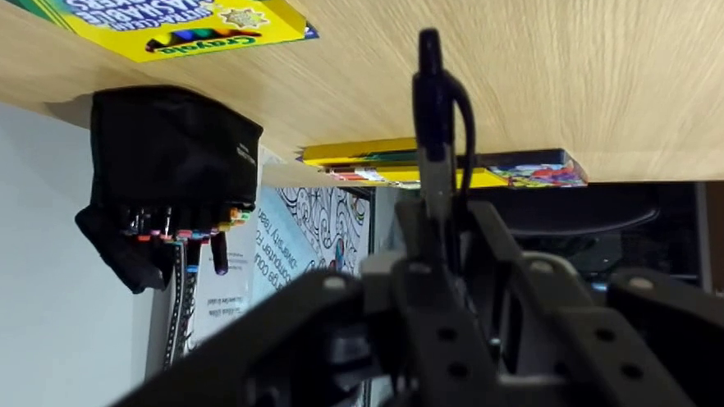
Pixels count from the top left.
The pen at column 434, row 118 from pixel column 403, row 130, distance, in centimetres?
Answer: Around 63.0 centimetres
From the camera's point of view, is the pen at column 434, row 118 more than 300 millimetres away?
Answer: No
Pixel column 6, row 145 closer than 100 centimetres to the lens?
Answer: Yes
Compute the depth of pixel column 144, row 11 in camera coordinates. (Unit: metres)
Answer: Around 0.392 metres
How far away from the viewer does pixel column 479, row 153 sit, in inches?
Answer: Around 35.2 inches
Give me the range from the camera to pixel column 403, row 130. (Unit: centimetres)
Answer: Around 76.9 centimetres
